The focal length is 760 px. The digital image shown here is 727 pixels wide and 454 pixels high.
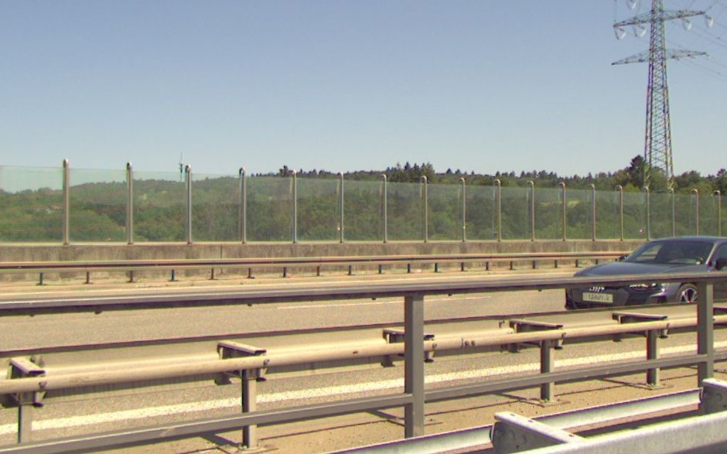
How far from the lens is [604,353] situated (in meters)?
9.23

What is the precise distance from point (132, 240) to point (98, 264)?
6.38 ft

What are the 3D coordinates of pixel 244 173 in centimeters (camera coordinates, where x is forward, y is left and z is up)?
(2603, 411, 178)

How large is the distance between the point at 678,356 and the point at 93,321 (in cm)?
837

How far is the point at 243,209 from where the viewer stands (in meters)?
26.3

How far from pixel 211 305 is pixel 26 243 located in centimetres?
992

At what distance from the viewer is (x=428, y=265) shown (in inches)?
1144

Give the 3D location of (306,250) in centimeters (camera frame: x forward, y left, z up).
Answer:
(2730, 206, -81)

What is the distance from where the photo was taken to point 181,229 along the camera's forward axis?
24.9 meters

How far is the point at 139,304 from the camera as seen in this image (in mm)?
14628

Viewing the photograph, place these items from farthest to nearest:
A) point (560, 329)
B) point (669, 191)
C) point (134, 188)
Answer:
point (669, 191), point (134, 188), point (560, 329)

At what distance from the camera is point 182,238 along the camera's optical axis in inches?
964

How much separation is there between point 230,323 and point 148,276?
11.5 metres

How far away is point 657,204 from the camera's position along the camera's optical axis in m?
39.5

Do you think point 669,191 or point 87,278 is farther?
point 669,191

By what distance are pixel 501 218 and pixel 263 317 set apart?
21771 millimetres

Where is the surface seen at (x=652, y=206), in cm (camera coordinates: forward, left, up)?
(3913, -1427, 98)

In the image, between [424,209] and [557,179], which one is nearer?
[424,209]

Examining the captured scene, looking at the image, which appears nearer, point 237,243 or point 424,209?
point 237,243

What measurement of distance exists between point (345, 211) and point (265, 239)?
3.52 metres

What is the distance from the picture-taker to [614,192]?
3803 centimetres

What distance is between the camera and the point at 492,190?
3304 cm

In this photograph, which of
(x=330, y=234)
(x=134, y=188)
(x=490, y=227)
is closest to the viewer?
(x=134, y=188)
